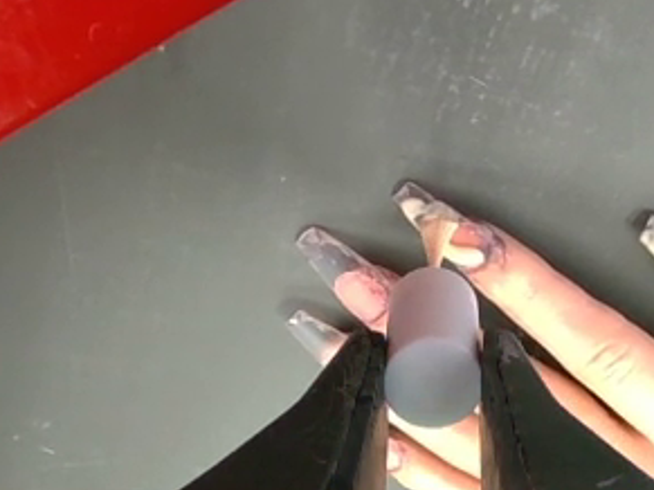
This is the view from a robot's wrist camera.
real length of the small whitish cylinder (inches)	1
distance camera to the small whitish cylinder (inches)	5
